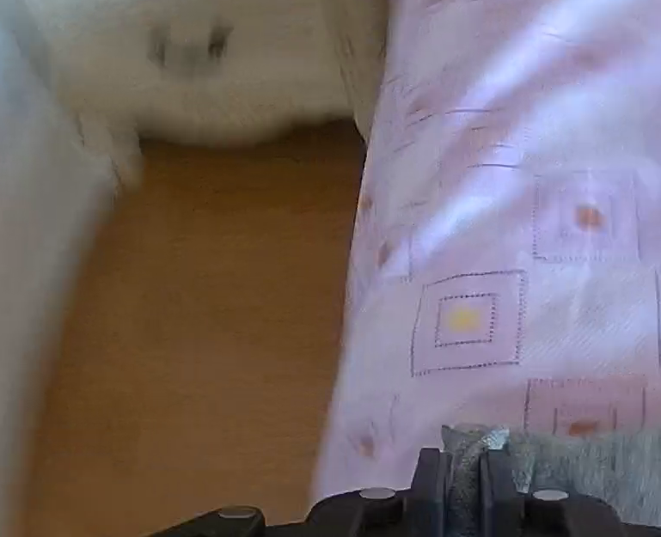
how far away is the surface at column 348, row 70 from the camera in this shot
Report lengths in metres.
roughly 0.734 m
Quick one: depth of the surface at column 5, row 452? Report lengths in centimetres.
roughly 80.5 cm
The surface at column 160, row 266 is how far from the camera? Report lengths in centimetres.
roughly 89.3 cm
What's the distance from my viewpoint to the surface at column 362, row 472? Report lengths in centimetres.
roughly 20.5 cm
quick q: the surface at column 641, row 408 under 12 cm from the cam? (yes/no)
no
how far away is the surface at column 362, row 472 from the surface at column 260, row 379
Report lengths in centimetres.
roughly 58.0 cm
